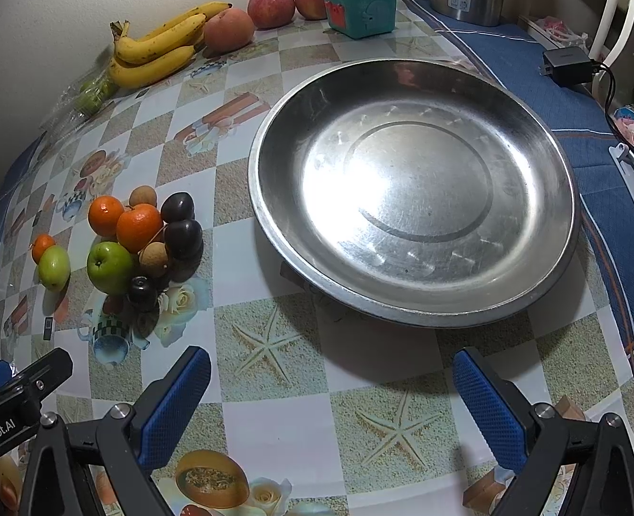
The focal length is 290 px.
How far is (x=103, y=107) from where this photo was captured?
14.00 inches

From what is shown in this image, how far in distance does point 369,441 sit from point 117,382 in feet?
0.612

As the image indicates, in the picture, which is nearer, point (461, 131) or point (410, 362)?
point (410, 362)

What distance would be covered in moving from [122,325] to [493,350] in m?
0.262

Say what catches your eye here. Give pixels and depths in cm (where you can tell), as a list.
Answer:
- big empty steel dish (414, 190): 19.4 cm
- teal box (359, 5)

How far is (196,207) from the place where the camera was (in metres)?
0.219

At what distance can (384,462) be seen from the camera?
12.7 cm

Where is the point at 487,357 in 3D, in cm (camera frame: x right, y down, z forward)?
(10.0, 5.9, 14.3)

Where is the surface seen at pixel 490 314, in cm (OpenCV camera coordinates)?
(8.5, 2.7, 12.3)

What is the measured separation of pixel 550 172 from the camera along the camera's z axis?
6.36 inches

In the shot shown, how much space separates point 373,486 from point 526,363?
117 mm

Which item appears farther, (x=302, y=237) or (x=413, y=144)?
(x=413, y=144)

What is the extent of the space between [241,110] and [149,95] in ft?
0.626

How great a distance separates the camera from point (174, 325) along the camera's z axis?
0.182 metres

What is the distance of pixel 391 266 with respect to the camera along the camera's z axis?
6.90 inches

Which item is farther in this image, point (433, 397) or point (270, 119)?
point (270, 119)

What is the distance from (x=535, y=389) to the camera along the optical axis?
5.01 inches

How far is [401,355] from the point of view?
0.504 feet
